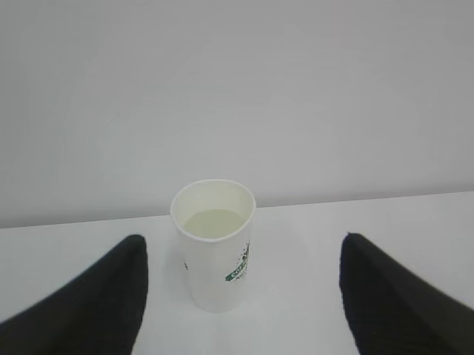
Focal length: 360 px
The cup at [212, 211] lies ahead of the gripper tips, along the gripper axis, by 9.7 inches.
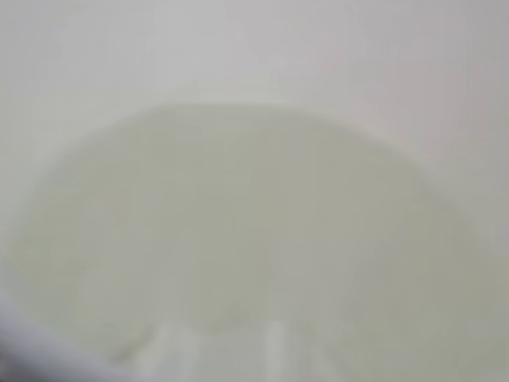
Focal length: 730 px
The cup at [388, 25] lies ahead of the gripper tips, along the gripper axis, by 0.7 inches.
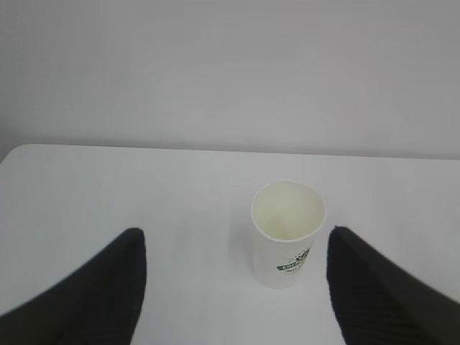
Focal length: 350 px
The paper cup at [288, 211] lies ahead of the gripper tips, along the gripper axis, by 11.3 inches.
